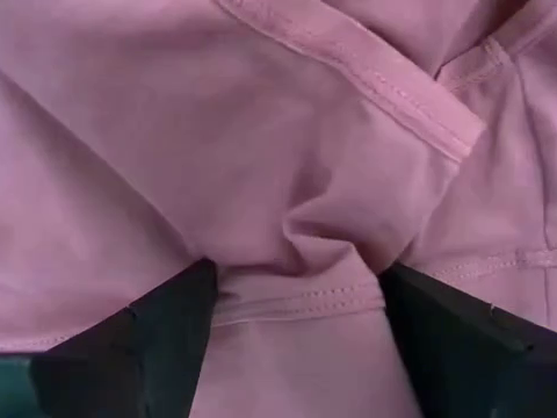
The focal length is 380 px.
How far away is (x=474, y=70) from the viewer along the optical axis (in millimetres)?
98

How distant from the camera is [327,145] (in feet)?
0.302

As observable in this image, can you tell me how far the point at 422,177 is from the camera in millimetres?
91

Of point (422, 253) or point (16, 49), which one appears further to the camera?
point (422, 253)

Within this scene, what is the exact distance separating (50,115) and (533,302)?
140 mm

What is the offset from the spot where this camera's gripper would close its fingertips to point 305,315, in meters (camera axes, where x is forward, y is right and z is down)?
(-0.016, 0.003, 0.007)

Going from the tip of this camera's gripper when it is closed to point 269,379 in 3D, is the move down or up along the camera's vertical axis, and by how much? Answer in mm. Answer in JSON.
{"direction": "down", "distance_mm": 26}

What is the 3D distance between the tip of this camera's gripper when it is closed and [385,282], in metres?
0.026

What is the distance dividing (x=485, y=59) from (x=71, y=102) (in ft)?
0.339

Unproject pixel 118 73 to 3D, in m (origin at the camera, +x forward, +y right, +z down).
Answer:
(0.086, -0.038, -0.032)

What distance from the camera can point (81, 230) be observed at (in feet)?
0.320

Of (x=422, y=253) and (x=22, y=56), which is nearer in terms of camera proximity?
(x=22, y=56)

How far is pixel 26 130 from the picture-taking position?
92mm

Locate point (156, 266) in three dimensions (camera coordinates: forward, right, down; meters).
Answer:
(0.101, -0.034, 0.016)

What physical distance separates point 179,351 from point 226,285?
0.028m

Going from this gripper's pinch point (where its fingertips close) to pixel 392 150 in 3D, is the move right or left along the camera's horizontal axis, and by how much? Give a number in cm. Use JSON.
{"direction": "right", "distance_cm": 2.2}

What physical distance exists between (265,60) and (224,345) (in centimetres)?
7.3

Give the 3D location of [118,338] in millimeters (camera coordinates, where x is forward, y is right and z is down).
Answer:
(62, -27, 22)

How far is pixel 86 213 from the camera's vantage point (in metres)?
0.097

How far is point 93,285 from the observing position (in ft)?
0.326

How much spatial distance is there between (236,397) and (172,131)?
0.073 metres

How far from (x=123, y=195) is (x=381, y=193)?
0.217 ft

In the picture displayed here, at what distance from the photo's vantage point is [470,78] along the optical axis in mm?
98

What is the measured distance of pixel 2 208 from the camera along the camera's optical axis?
0.094 m
